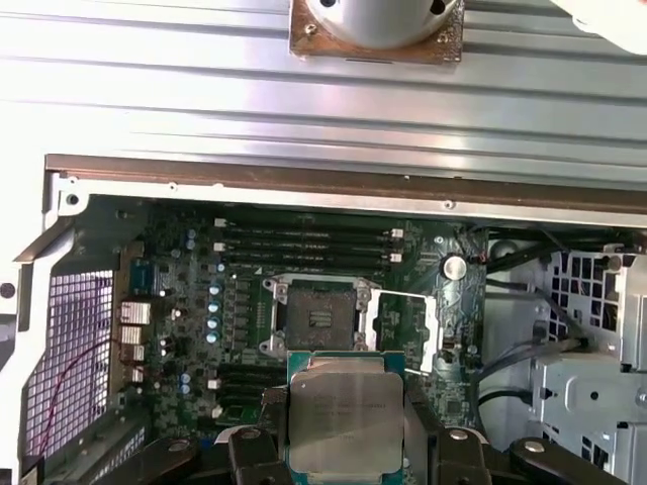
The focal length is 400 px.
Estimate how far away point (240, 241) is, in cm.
34.3
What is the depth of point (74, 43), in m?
0.367
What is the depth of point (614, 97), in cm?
37.7
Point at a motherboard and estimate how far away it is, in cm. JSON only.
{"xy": [244, 285], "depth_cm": 34.2}
